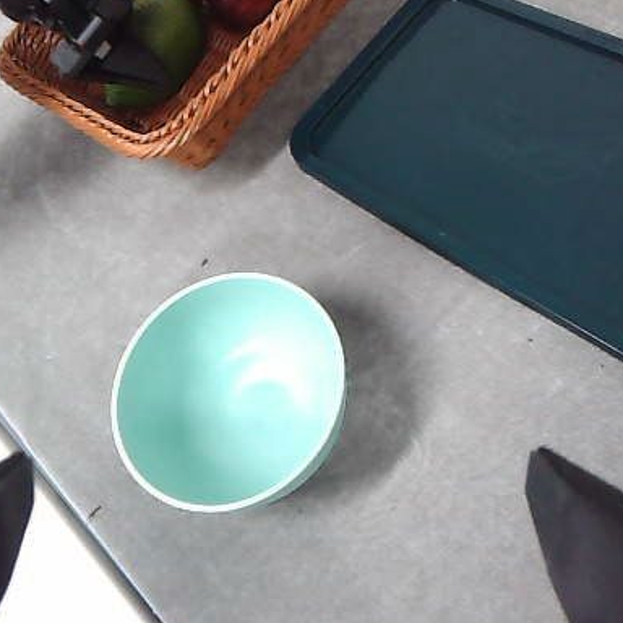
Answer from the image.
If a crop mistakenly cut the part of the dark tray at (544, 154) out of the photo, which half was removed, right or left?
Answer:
right
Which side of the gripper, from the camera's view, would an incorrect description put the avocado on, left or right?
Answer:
right
